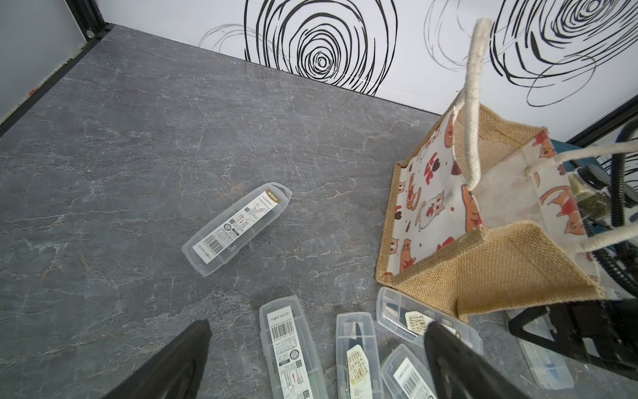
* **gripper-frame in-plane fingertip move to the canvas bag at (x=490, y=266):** right: 19 cm, down: 8 cm
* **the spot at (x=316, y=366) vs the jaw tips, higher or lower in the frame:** lower
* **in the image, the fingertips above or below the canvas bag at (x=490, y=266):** below
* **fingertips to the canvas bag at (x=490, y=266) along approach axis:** 12 cm
